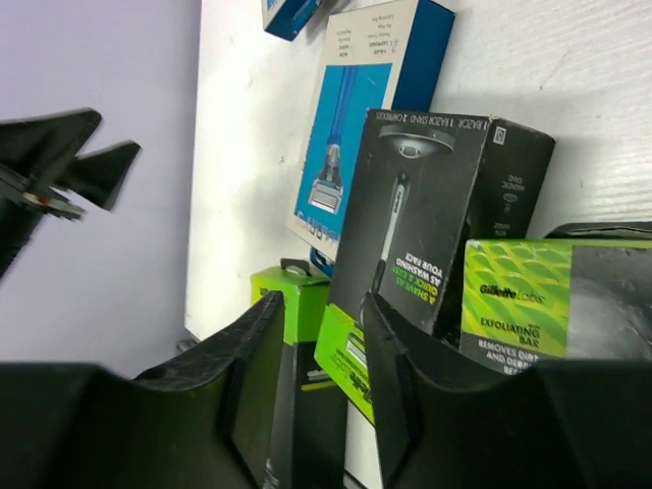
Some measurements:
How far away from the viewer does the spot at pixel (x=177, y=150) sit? 83.2 centimetres
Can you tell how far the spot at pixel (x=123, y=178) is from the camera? 42.8 centimetres
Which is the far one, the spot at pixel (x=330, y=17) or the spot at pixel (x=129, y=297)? the spot at pixel (x=129, y=297)
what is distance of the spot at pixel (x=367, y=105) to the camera 28.7 centimetres
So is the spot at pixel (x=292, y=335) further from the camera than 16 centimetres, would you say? yes
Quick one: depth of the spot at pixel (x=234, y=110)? 61.6 centimetres
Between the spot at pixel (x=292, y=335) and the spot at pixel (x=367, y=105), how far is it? 18.3 centimetres
